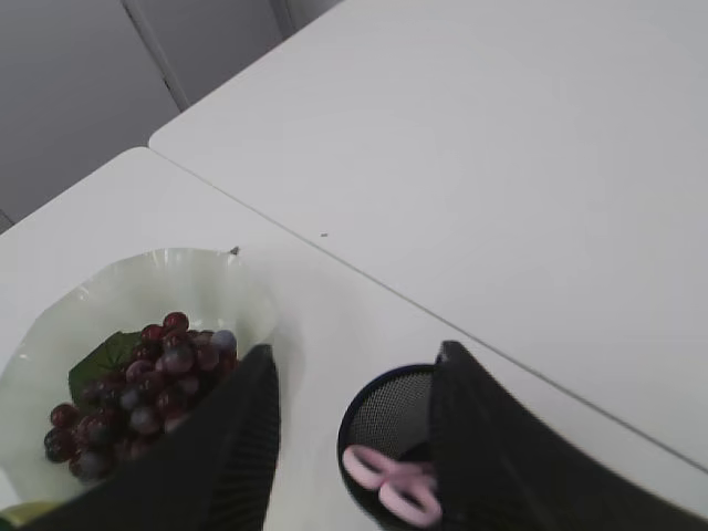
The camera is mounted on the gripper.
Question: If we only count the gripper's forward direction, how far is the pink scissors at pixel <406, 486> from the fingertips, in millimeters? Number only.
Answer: 75

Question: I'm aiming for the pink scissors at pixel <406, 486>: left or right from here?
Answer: right

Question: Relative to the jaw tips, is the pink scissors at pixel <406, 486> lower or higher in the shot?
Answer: lower

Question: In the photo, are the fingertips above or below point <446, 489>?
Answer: above

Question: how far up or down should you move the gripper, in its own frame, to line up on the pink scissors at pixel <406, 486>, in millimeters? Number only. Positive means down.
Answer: 123

